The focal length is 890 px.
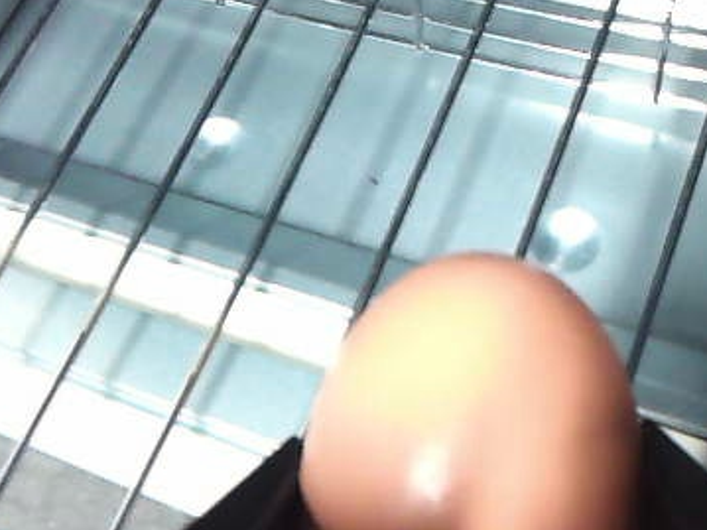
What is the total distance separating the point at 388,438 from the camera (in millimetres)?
94

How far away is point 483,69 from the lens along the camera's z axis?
0.23 m

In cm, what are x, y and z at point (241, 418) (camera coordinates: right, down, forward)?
(-2.4, 3.4, 20.0)

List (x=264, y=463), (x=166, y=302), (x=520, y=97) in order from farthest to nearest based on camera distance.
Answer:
(x=520, y=97) → (x=166, y=302) → (x=264, y=463)

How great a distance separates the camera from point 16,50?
0.28 m

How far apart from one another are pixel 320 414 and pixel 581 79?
0.456 feet

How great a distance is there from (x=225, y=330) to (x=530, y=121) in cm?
9.2

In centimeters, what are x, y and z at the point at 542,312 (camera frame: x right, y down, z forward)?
(2.2, 0.6, 10.1)

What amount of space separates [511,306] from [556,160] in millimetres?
118

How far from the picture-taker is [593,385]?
0.321 feet

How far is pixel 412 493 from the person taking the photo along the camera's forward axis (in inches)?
3.58

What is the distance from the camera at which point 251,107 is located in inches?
9.82

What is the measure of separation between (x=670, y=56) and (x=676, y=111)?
0.02 meters

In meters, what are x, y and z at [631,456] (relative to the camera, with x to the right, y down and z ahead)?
(0.032, 0.022, 0.100)

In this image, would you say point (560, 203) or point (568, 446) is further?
point (560, 203)

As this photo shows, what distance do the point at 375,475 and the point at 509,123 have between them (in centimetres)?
14.9

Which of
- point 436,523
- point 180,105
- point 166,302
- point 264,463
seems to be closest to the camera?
point 436,523

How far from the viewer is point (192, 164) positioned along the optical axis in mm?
247

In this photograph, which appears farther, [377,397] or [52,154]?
[52,154]

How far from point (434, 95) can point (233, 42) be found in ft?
0.21

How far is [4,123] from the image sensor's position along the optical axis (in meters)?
0.27

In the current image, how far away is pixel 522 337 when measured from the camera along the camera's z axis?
0.321 ft

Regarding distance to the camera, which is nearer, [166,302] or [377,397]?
[377,397]
